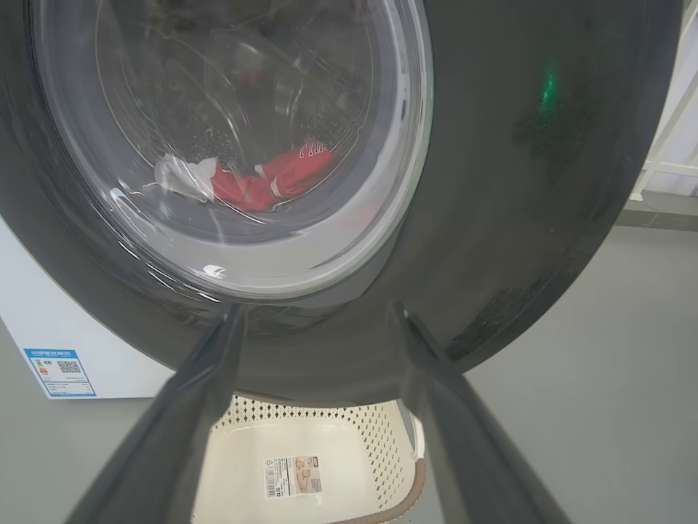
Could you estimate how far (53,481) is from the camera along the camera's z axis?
0.403m

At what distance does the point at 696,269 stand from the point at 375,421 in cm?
123.4

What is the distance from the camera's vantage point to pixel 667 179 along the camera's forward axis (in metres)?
1.431

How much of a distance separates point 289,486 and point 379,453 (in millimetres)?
124

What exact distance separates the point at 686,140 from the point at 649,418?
1217mm

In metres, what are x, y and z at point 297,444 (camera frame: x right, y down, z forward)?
(-0.072, 0.259, 0.501)

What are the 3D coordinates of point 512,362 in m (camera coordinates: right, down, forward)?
(0.312, 0.194, 0.710)

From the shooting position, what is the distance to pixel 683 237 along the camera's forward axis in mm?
1315

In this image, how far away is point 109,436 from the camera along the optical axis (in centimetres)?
46.1

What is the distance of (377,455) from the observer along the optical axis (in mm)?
479

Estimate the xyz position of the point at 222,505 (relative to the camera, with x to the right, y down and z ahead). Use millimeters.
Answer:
(-155, 301, 424)

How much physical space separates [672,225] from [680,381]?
2.900 feet

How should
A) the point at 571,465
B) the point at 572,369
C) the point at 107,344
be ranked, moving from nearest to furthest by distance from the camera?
the point at 107,344
the point at 571,465
the point at 572,369

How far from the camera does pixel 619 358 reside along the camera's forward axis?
0.771 m

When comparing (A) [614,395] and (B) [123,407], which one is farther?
(A) [614,395]

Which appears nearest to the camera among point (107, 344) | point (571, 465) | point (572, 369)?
point (107, 344)

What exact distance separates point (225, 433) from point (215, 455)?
0.033 m

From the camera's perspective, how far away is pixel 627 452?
1.941ft

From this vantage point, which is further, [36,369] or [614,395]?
[614,395]

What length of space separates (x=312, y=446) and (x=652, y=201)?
156.1 cm

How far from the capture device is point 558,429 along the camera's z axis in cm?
60.5

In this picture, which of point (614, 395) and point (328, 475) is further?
point (614, 395)

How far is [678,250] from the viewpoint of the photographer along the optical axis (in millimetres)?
1226
